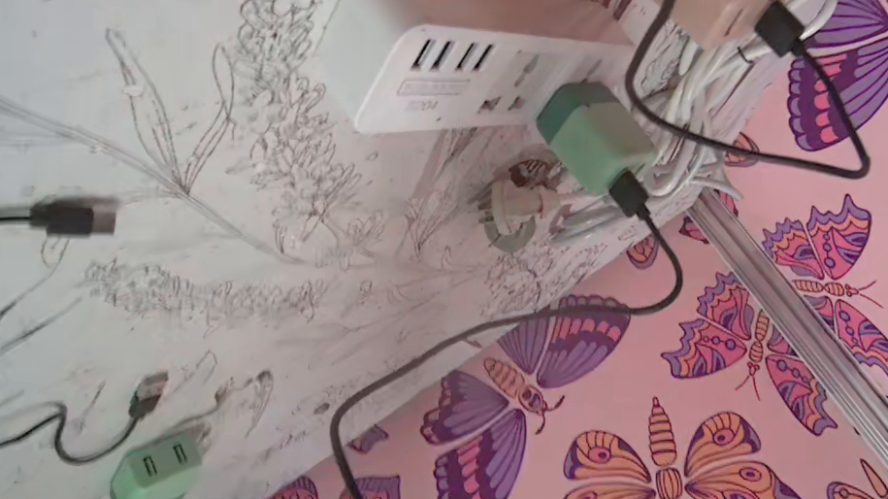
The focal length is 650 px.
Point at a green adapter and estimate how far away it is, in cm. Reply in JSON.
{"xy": [592, 137], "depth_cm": 29.9}
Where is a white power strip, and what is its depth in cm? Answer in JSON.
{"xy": [436, 71], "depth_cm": 23.7}
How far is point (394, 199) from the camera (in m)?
0.357
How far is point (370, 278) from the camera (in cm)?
41.8
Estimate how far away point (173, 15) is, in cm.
19.3
